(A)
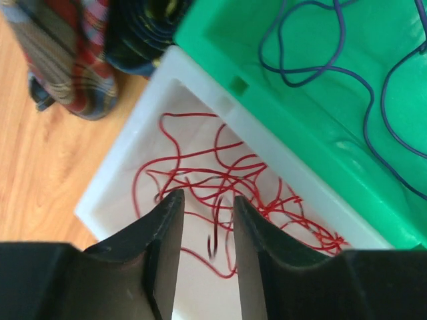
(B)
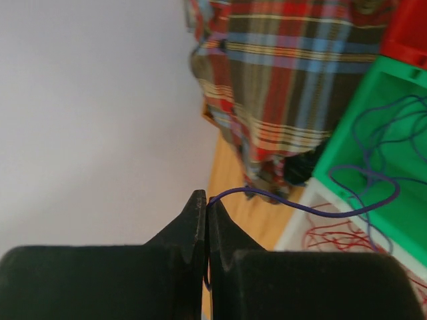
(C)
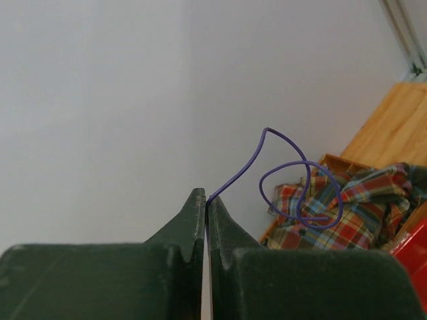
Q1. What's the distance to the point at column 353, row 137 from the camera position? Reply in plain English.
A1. Approximately 30 inches.

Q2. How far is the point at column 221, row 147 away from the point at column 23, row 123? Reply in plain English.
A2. My estimate is 14 inches.

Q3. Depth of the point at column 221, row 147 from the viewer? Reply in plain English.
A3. Its depth is about 24 inches.

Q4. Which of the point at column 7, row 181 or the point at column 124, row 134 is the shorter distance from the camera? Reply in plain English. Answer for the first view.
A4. The nearer one is the point at column 124, row 134.

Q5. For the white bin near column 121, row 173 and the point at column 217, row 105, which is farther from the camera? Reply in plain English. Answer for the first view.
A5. The white bin near column 121, row 173 is further.

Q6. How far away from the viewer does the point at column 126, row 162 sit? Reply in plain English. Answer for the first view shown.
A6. About 6 inches.

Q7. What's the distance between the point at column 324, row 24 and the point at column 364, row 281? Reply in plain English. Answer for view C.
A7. I get 28 inches.

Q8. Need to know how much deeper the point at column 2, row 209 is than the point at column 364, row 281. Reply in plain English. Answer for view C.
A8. My estimate is 17 inches.

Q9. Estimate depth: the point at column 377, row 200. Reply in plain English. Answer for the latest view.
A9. Approximately 19 inches.

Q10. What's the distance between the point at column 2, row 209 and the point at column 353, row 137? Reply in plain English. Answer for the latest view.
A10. Roughly 31 inches.

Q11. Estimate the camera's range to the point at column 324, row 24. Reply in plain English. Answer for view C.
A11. Its depth is about 25 inches.

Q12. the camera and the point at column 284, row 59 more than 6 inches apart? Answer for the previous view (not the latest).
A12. yes

